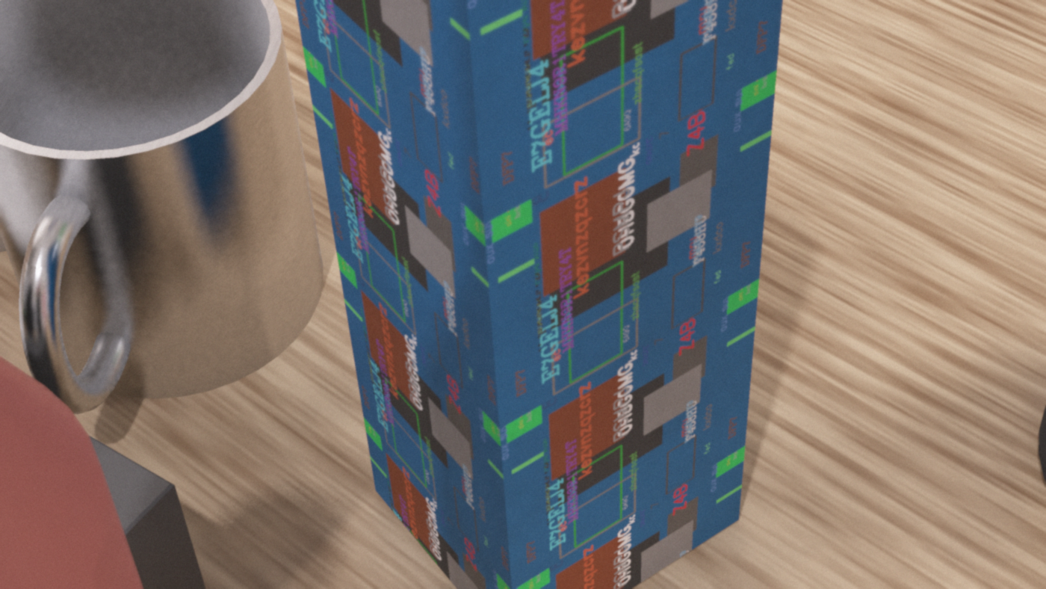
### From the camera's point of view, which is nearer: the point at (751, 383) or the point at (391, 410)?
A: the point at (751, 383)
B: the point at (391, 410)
B

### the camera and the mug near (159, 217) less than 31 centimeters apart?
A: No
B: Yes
A

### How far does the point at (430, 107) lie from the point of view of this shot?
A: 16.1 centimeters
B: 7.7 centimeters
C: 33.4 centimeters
C

